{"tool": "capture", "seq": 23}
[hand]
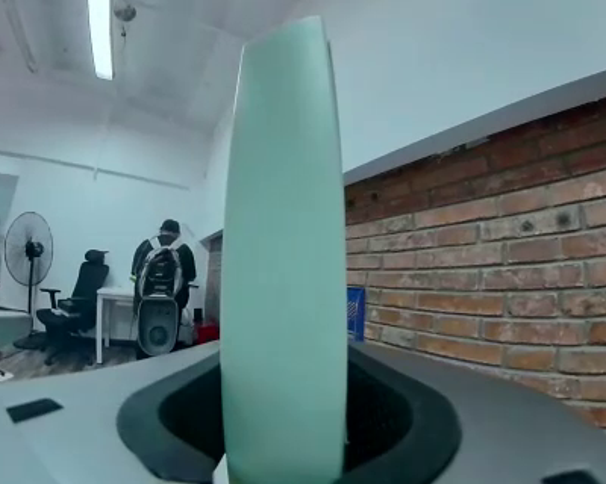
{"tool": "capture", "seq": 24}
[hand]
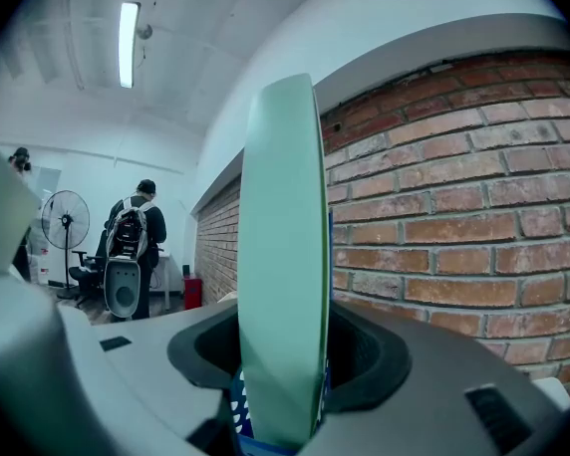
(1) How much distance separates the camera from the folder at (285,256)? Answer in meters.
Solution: 0.06
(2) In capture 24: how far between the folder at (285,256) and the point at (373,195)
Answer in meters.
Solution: 0.35
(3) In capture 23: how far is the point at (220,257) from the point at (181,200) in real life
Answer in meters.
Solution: 1.11
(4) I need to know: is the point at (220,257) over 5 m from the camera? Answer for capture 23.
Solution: No
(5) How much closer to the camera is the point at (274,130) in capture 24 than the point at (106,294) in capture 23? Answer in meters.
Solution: 1.70
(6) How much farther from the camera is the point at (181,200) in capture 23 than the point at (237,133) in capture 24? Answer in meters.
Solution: 2.00
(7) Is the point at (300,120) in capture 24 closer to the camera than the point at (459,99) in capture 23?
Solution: Yes
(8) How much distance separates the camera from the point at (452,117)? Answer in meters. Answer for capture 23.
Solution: 0.44
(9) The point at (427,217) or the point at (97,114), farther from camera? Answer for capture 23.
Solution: point at (97,114)
